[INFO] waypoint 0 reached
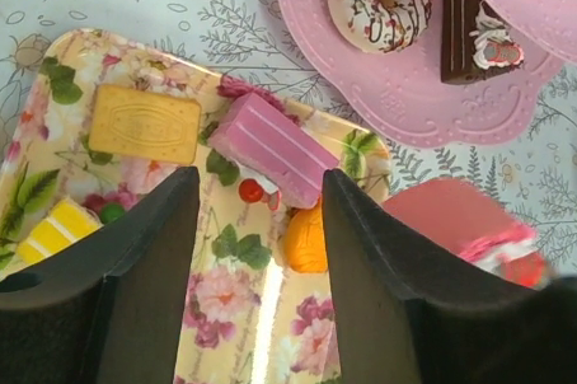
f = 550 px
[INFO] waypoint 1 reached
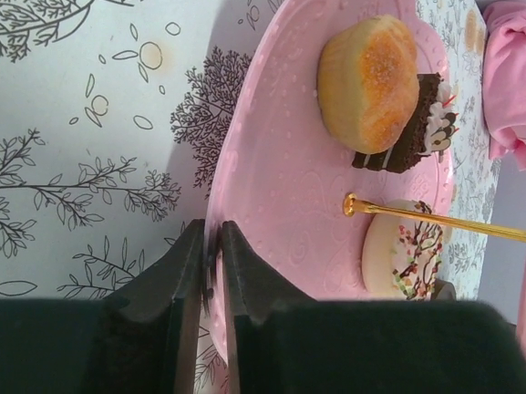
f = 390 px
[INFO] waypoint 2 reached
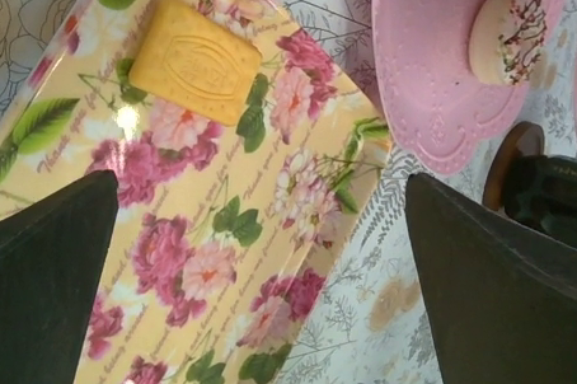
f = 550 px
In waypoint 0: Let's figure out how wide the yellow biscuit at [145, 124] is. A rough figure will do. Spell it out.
Three centimetres
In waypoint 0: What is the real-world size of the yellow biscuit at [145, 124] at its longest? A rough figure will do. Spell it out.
Six centimetres
